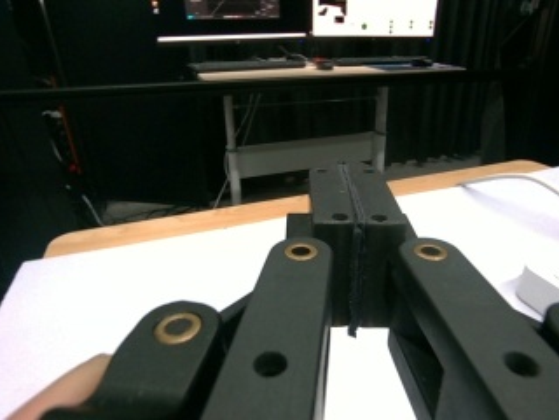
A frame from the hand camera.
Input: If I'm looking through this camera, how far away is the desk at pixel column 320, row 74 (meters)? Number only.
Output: 1.36
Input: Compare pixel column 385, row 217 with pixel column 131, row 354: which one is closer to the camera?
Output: pixel column 131, row 354
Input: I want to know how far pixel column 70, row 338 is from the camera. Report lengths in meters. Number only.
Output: 0.30
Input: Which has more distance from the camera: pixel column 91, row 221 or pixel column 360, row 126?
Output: pixel column 360, row 126
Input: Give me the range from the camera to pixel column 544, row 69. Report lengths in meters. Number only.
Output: 1.23
